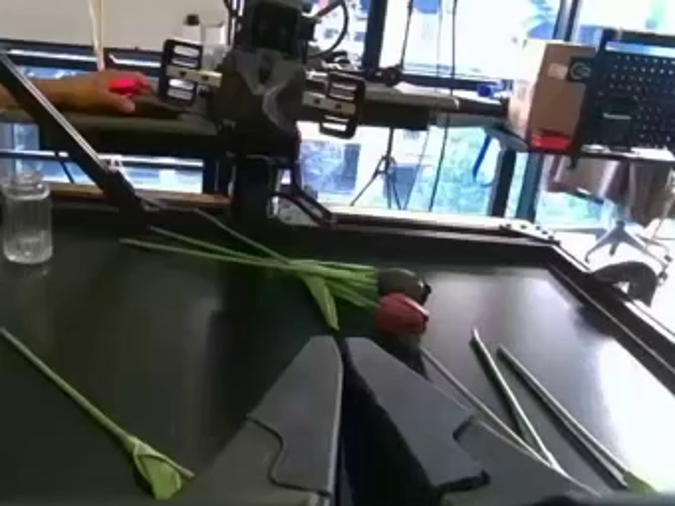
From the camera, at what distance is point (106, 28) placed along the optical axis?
121.71 inches

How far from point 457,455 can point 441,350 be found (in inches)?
18.94

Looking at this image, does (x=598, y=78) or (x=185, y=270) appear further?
(x=598, y=78)

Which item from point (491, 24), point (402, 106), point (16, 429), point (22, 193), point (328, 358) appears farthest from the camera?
point (491, 24)

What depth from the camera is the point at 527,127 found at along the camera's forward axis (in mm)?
2451

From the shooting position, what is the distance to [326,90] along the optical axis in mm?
589

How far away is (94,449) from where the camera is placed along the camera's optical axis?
0.36 m

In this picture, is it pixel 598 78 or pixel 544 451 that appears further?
pixel 598 78

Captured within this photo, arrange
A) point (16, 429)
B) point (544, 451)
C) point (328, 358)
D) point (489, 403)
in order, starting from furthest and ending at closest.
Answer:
point (489, 403) → point (544, 451) → point (16, 429) → point (328, 358)

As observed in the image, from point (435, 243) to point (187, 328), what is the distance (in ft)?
1.21

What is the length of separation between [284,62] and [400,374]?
50.0cm

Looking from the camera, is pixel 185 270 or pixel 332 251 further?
pixel 332 251

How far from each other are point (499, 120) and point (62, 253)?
2.33 meters

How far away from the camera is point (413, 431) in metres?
0.07

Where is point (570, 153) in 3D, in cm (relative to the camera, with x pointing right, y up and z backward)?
(84.4, 36.2, -241.8)

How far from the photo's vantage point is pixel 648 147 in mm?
2407

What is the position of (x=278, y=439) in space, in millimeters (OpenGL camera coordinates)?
(-6, -20, -68)

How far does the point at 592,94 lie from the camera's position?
2341 mm

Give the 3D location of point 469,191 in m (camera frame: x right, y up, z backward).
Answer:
(0.673, 0.317, -3.392)

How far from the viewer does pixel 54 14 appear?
3.02 m

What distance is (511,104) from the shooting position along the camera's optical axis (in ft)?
8.66

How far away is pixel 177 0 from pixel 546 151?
190.1 cm

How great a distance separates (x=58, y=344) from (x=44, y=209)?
0.19 metres
